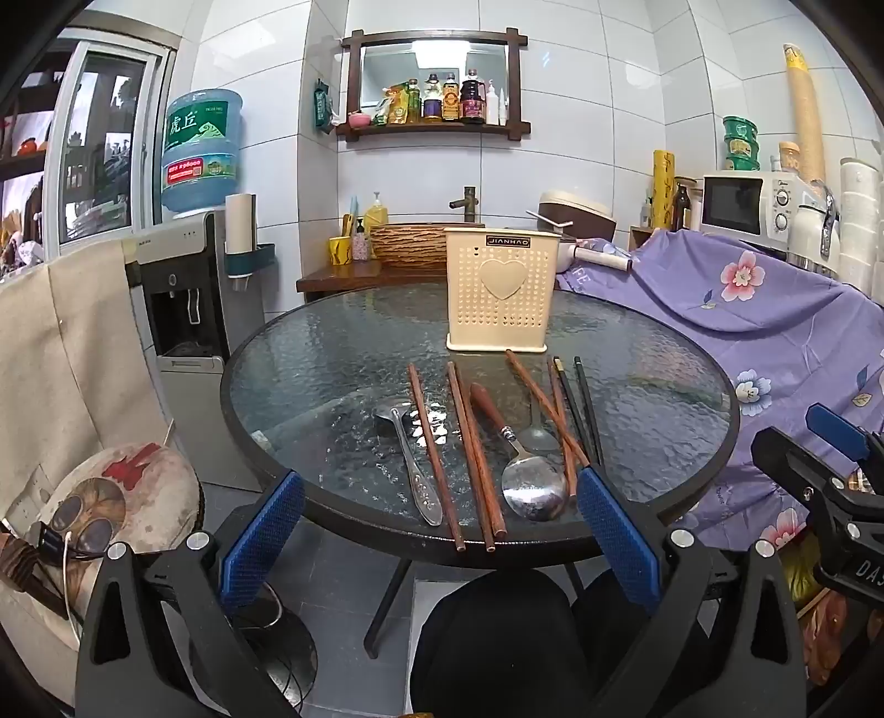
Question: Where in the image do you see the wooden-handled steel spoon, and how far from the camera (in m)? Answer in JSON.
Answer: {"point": [531, 486], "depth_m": 0.216}

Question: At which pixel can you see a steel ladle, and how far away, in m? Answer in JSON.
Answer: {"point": [405, 450], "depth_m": 0.254}

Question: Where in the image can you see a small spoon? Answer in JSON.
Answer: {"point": [536, 437]}

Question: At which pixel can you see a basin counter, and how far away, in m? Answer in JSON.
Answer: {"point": [408, 249], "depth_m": 0.962}

